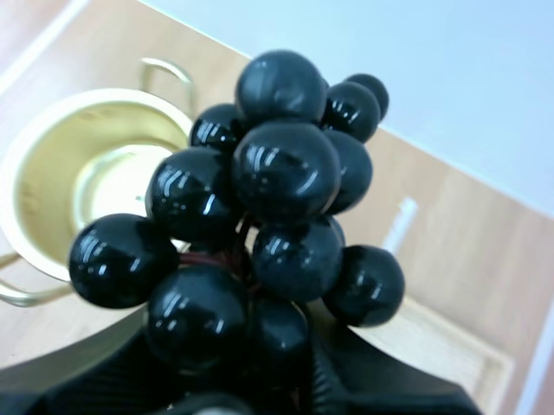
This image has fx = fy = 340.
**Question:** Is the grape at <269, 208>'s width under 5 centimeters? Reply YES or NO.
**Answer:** YES

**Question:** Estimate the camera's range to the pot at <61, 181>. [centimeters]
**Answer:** It's roughly 29.2 centimeters from the lens.

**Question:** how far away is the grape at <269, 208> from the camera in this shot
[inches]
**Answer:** Depth: 2.9 inches.

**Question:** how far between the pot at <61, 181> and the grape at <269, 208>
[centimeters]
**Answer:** Best guess: 28.9 centimeters.

